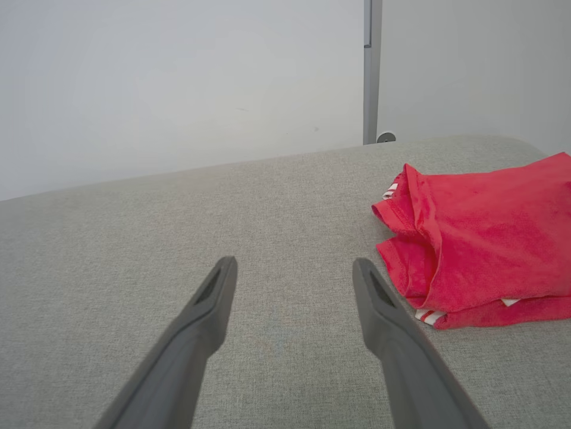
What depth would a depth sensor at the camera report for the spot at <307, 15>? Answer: I'd say 513 millimetres.
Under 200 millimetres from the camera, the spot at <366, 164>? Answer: No.
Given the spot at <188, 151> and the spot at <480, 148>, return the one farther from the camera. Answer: The spot at <188, 151> is the more distant one.
